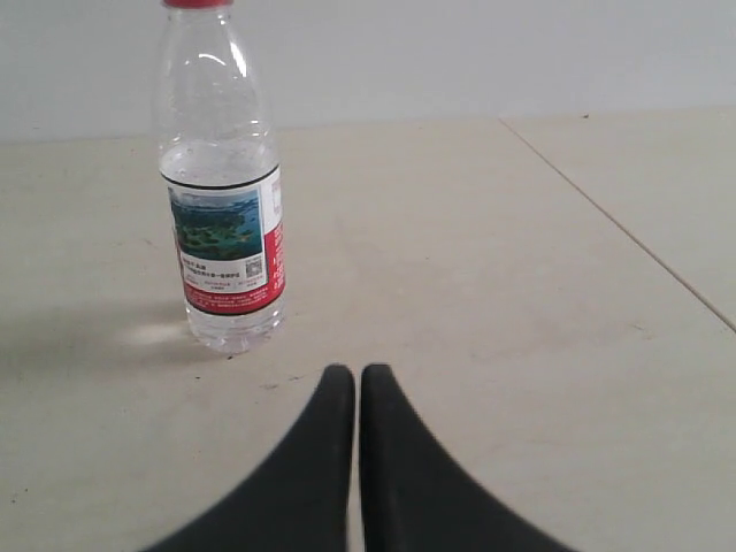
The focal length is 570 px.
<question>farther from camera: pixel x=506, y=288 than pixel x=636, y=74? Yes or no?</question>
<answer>no</answer>
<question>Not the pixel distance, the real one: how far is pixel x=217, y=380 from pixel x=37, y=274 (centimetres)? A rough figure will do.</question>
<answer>approximately 19 centimeters</answer>
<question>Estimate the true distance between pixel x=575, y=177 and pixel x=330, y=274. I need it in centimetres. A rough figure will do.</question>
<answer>approximately 30 centimeters</answer>
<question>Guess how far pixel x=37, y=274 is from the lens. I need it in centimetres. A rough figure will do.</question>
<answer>approximately 43 centimeters</answer>
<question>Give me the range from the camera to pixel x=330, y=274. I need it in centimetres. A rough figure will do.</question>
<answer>approximately 44 centimeters</answer>
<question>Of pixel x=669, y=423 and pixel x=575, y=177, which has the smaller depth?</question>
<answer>pixel x=669, y=423</answer>
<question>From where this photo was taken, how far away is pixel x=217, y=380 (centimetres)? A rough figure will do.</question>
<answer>approximately 35 centimeters</answer>
